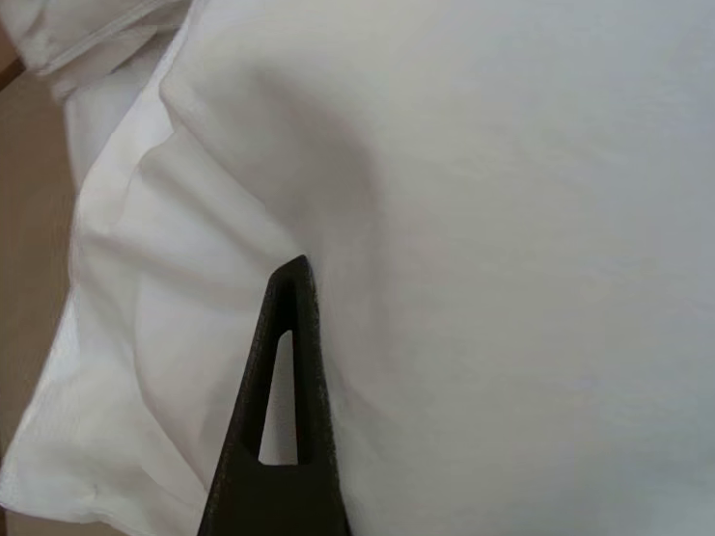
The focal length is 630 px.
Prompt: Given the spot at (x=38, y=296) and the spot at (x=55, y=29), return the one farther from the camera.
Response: The spot at (x=38, y=296).

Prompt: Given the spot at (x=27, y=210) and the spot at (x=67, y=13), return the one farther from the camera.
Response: The spot at (x=27, y=210).

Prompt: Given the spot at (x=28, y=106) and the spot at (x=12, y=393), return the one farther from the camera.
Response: The spot at (x=28, y=106).

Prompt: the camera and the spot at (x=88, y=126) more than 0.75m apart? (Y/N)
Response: N.

